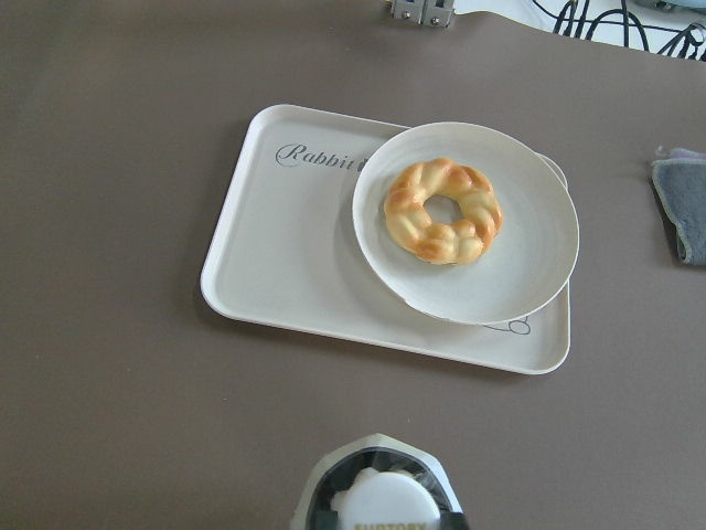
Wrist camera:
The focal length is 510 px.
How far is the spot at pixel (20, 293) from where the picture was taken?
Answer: 16.0 in
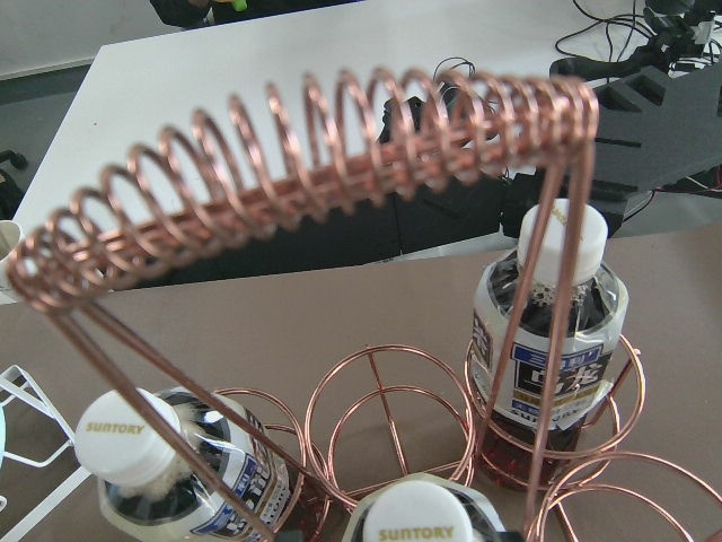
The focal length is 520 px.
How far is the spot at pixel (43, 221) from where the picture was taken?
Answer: 27.9 in
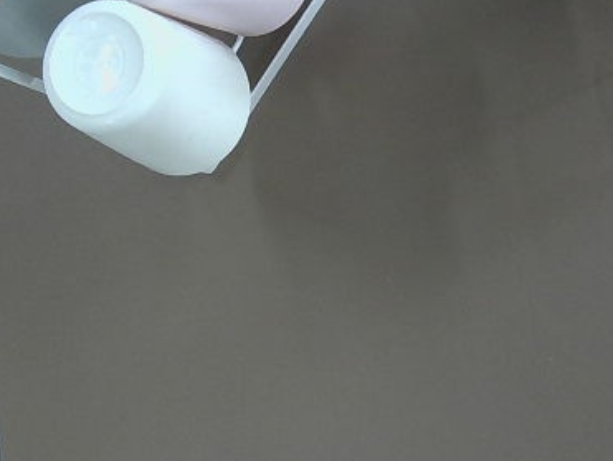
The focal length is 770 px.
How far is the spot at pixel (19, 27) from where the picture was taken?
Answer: 14.9 in
